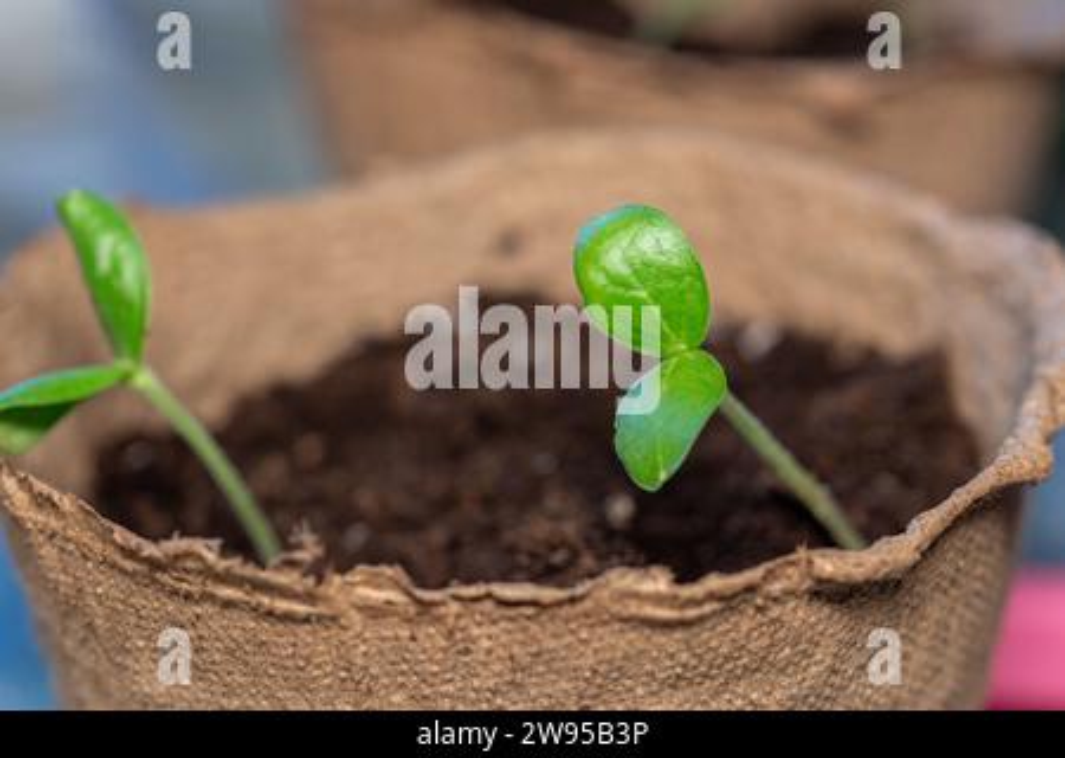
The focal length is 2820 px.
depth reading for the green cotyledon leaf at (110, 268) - 24.1 centimetres.
